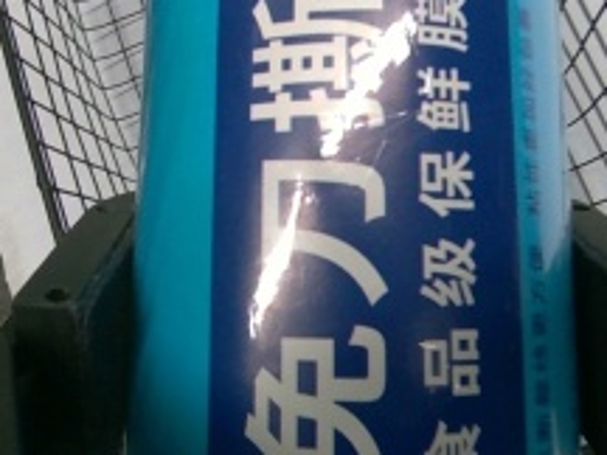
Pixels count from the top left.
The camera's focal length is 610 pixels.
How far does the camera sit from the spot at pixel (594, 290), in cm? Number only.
8.2
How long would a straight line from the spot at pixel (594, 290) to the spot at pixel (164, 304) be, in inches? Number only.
2.2
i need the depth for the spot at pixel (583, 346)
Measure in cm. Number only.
8.5
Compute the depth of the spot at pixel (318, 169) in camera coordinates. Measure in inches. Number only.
2.6
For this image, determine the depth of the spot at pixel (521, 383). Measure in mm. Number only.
68
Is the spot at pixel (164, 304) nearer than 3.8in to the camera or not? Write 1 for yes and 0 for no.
1
